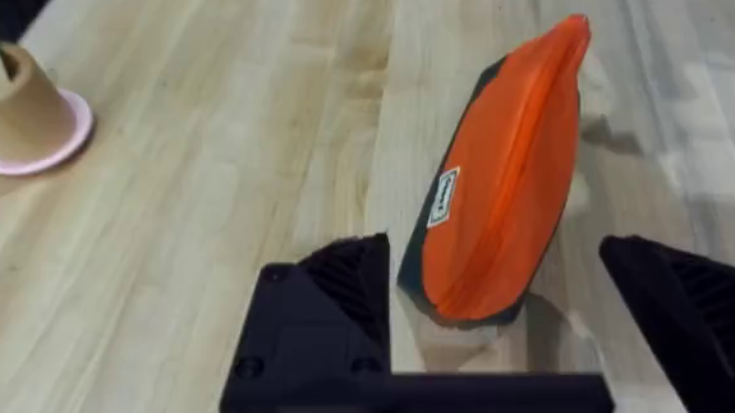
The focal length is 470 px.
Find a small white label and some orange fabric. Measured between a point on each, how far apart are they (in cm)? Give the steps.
Small white label: at (440, 210), depth ≈ 27.1 cm
Orange fabric: at (511, 155), depth ≈ 23.6 cm
Gap across the image ≈ 4.3 cm
Depth gap = 27.1 - 23.6 = 3.5 cm
Total distance = √(gap across the image² + depth gap²) = √(4.3² + 3.5²) = 5.5 cm
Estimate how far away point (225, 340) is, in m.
0.274
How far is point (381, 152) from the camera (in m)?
0.351
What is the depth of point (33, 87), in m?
0.298
